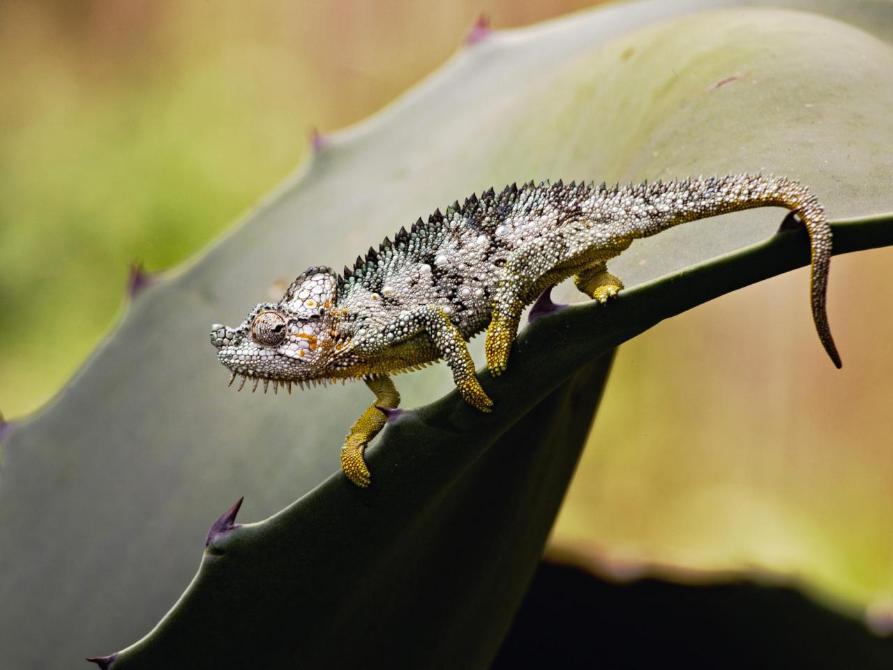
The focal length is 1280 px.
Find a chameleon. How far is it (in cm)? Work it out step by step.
Location: (478, 286)
Edge pixels: (229, 366), (804, 188)
Size in the image = sqrt((804 - 229)^2 + (366 - 188)^2) = 602 px
Real size ≈ 12.2 cm
Depth = focal length * real size / size in the image = 1280 * 12.2 / 602 = 25.9 cm
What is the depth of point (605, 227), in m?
0.24
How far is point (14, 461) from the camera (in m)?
0.31
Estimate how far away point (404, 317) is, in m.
0.26
